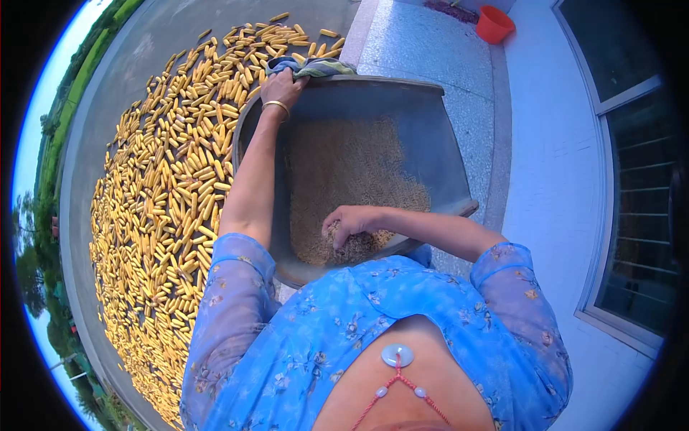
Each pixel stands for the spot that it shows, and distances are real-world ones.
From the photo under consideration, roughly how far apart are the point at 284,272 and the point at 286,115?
316 millimetres

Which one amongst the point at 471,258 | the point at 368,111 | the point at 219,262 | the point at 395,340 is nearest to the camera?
the point at 395,340

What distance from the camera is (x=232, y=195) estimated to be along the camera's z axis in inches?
11.12

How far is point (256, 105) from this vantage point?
399 mm

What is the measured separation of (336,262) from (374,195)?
0.609ft

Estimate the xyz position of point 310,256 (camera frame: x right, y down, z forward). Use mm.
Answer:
(-97, 103, 527)

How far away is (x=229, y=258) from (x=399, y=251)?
30.9 centimetres

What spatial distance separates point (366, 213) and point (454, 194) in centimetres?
23.4

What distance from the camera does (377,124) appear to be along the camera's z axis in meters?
0.542

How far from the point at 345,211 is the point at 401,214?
10.9cm

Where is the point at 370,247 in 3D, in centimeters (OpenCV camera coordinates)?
(4.1, 6.9, 45.6)

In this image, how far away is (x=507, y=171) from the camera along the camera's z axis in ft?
4.474

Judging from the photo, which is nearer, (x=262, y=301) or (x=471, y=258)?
(x=262, y=301)

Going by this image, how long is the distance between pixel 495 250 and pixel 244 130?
50.2cm

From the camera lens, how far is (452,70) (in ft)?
4.569

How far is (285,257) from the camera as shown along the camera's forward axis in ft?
1.620

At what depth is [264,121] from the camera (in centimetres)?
33.4

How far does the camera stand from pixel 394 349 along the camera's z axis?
0.166m

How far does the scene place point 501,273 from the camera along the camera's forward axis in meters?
0.231

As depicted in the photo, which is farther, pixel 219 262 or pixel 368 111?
pixel 368 111

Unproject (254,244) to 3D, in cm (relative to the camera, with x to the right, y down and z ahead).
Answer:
(-11.9, 3.8, 25.6)

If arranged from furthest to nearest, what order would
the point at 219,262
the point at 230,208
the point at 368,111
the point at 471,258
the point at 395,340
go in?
the point at 368,111 > the point at 471,258 > the point at 230,208 > the point at 219,262 > the point at 395,340
